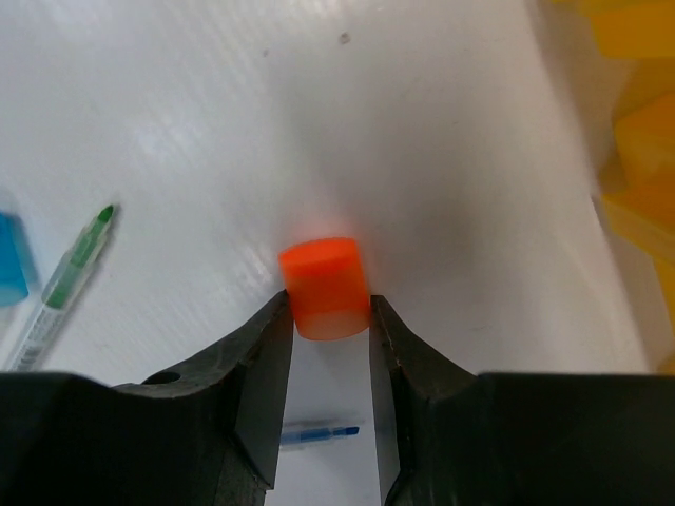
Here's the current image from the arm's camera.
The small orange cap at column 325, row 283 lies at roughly 13.9 cm from the camera.
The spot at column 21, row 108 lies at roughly 12.3 cm from the camera.
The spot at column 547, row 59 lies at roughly 11.6 cm from the camera.
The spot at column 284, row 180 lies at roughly 13.2 cm from the camera.
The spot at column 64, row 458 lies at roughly 3.5 cm from the camera.
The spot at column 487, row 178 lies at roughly 13.1 cm from the camera.
